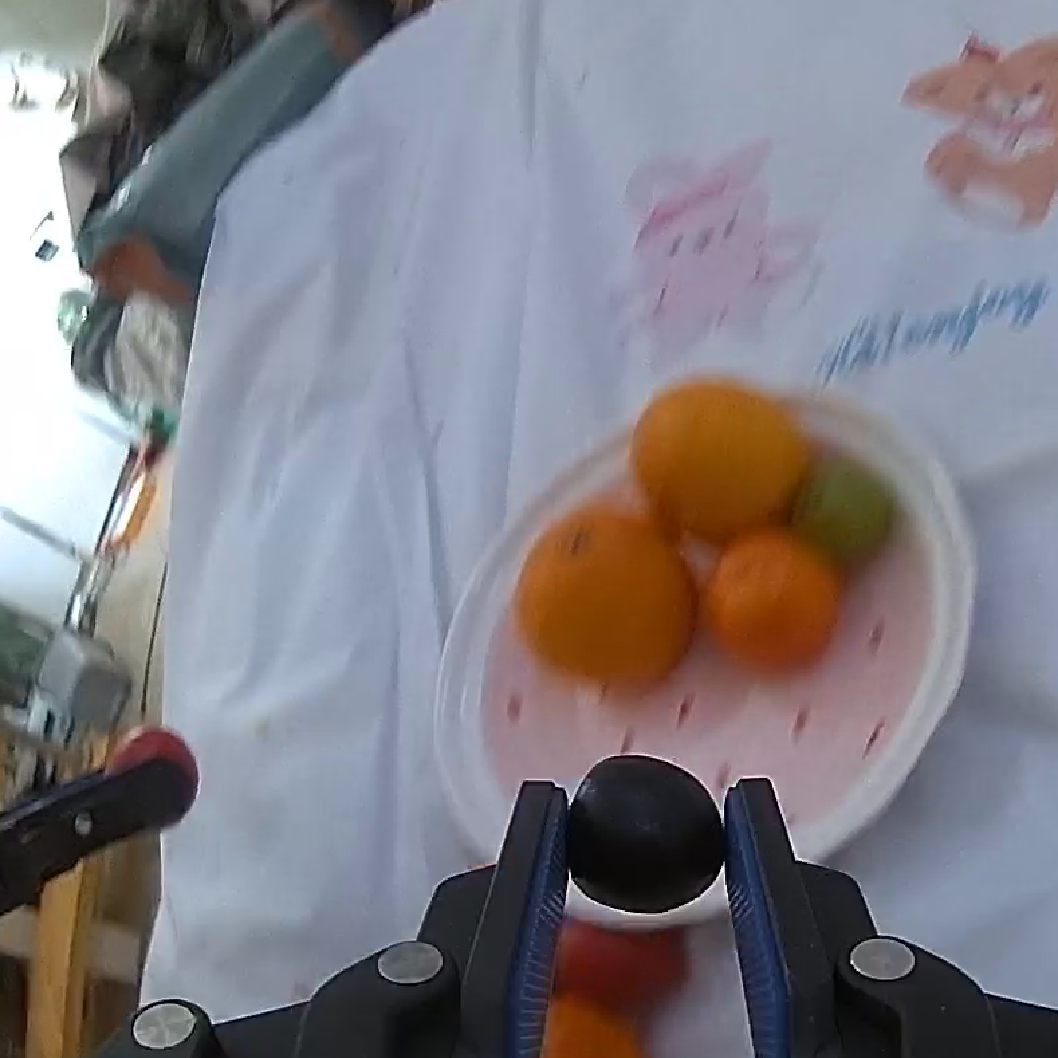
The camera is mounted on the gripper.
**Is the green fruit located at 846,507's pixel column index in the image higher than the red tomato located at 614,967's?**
Yes

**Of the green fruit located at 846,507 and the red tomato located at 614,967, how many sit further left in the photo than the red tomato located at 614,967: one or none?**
None

